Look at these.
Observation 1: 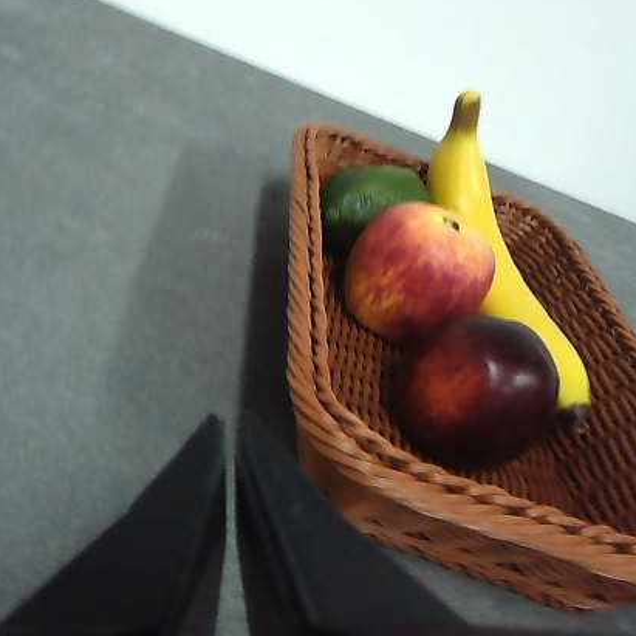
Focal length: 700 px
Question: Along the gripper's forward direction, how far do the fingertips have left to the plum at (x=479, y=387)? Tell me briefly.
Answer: Approximately 5.5 inches.

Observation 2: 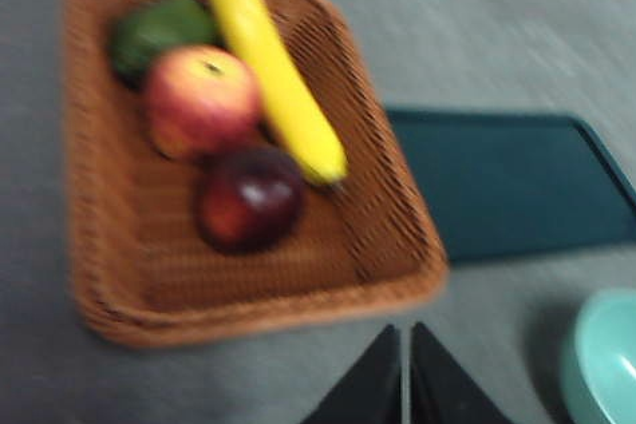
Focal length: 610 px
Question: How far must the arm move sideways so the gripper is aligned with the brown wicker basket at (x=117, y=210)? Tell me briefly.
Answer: Just about 6.3 inches left.

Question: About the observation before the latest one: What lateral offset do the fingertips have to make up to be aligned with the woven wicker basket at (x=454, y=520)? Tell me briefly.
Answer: Approximately 2.7 inches right.

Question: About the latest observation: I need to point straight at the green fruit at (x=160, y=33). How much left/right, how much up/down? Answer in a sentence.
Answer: The offset is 6.3 inches left and 1.2 inches up.

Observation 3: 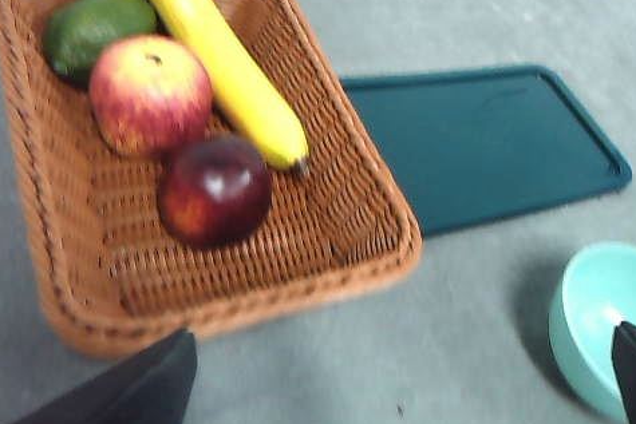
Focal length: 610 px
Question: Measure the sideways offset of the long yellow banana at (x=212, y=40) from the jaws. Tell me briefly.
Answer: From here, 5.2 inches left.

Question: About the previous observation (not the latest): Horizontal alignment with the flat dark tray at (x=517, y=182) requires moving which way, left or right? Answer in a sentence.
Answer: It's right for the flat dark tray at (x=517, y=182).

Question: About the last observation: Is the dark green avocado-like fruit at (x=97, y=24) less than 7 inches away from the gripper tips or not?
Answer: Nope

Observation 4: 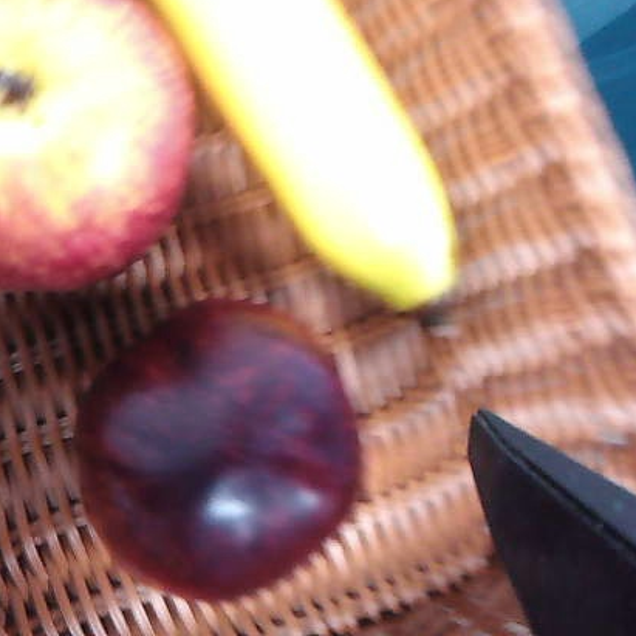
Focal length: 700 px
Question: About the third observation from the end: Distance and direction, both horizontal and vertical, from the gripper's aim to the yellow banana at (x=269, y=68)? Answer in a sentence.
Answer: You'd go 3.8 inches left and 0.2 inches up.

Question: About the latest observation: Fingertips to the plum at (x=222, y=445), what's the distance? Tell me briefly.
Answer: 0.2 inches from the fingertips.

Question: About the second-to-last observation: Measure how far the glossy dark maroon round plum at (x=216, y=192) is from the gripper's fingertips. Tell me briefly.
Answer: approx 9.2 inches

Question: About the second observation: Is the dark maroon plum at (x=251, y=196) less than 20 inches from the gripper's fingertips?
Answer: Yep

